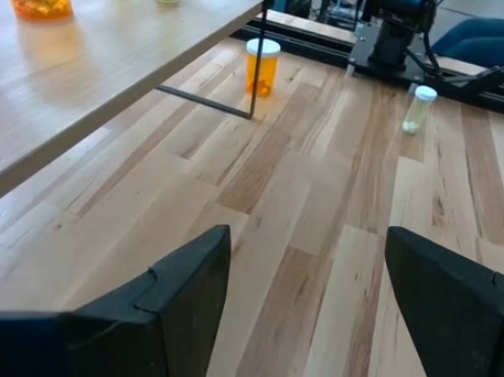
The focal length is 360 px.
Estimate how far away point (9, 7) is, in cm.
27.3
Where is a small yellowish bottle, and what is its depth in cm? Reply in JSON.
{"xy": [426, 94], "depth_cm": 46.4}
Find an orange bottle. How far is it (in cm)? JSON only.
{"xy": [41, 0], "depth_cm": 25.9}
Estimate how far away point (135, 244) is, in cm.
30.7
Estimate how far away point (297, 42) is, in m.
0.643
